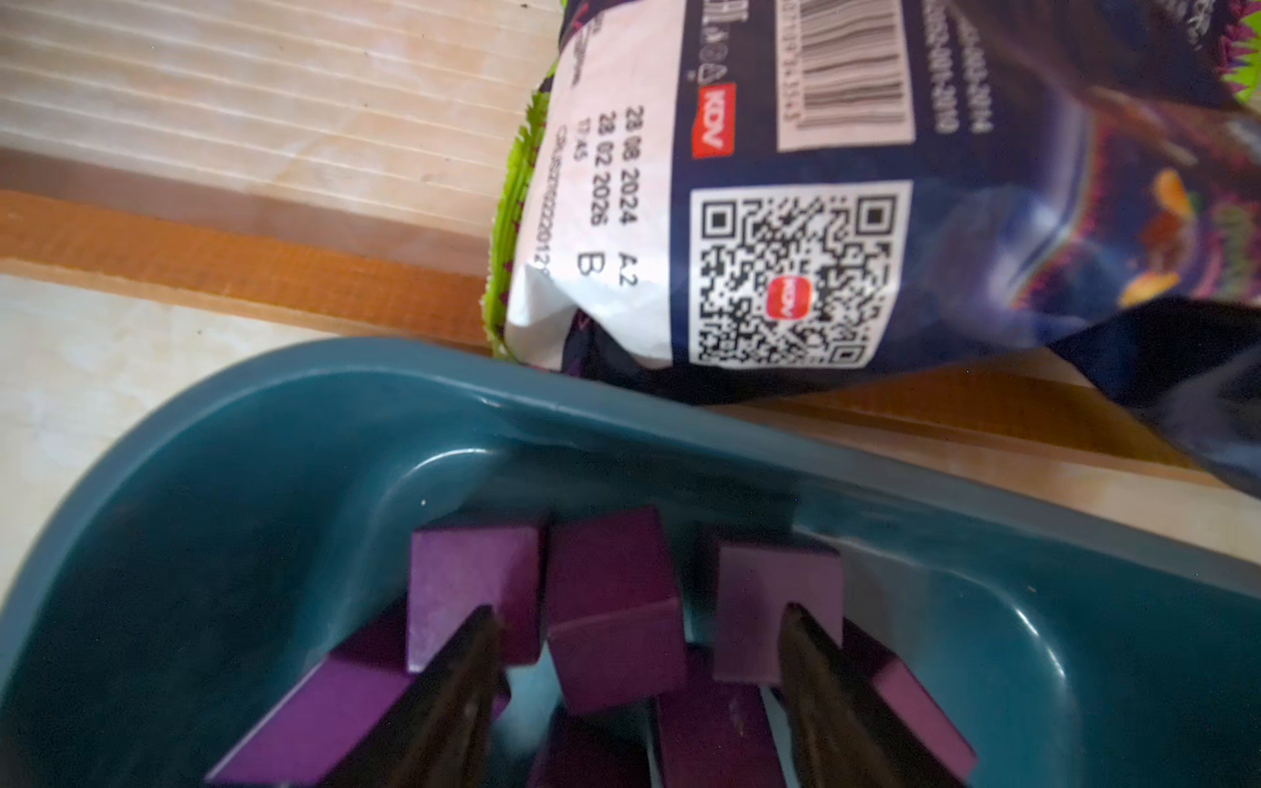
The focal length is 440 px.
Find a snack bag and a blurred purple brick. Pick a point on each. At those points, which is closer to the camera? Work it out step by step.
Snack bag: pixel (818, 204), depth ≈ 6.9 cm
Blurred purple brick: pixel (615, 599), depth ≈ 9.0 cm
Depths: 6.9 < 9.0
Closer: snack bag
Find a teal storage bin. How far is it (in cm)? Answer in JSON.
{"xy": [273, 444], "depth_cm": 8.0}
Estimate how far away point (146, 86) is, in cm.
14.2
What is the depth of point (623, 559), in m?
0.10
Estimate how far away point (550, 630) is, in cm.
8.7
